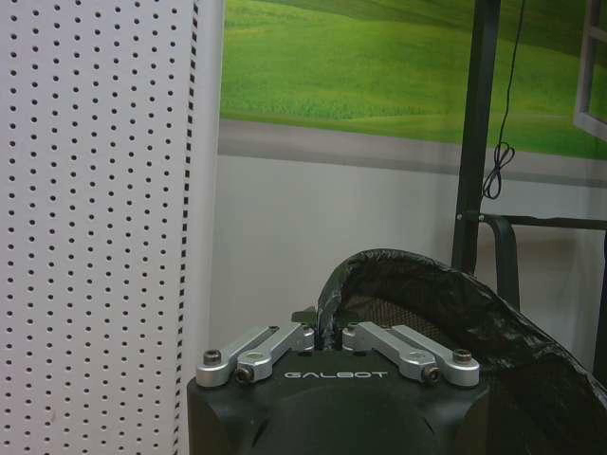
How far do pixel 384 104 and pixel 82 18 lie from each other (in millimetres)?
764

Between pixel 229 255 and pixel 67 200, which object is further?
pixel 229 255

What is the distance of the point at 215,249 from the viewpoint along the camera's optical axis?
90.4 centimetres

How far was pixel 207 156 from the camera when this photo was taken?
402 mm

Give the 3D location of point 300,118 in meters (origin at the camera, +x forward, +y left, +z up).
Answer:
(0.929, 0.013, 0.287)

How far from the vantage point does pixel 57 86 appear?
34.9 cm

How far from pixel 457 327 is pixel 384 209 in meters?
0.701

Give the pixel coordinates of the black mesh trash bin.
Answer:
[446,314]

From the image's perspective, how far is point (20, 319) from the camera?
357mm

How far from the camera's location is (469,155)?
89.7cm

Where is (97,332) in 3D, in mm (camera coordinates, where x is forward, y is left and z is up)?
(373, 210, -100)

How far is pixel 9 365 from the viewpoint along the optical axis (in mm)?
358

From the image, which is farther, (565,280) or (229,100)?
(565,280)

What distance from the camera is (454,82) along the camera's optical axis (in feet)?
3.333

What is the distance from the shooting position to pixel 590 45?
1.105m

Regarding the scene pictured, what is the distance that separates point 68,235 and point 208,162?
0.506 ft

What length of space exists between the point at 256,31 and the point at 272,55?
65mm

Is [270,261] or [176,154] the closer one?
[176,154]
